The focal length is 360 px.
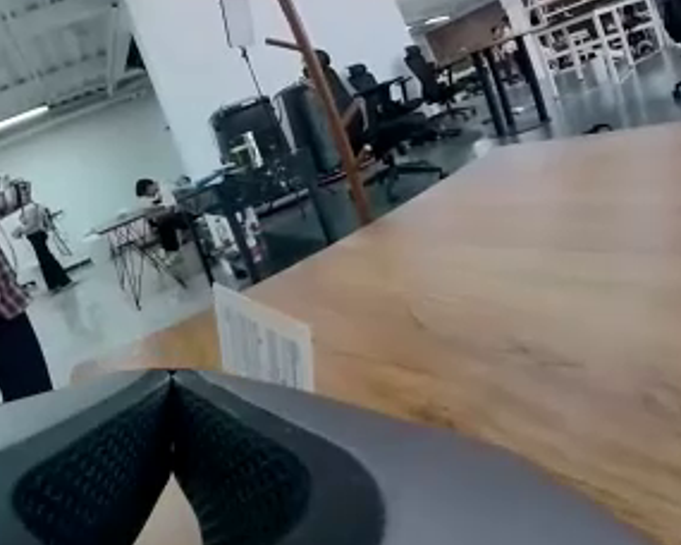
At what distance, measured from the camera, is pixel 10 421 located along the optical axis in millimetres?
58

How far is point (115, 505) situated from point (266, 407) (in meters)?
0.05

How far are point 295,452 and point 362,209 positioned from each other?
2.617 feet

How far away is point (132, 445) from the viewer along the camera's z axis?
83mm

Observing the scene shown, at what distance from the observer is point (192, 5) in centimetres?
185.5

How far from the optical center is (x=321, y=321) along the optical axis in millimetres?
463

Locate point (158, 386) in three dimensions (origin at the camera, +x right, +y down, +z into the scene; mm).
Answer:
(-49, 35, 96)

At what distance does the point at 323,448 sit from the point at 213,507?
1.75 inches

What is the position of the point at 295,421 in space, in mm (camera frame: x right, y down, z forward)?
(-9, 35, 86)

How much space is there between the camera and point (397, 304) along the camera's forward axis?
0.45 meters

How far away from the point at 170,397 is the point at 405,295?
15.27 inches

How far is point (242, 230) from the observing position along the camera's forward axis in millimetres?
1454

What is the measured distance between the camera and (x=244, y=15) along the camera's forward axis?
1.77m

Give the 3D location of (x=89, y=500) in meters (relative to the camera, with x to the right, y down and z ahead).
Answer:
(-0.050, 0.057, 0.067)

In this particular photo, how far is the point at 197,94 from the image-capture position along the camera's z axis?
2002mm

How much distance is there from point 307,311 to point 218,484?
405 mm

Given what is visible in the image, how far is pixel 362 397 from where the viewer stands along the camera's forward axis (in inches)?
12.87
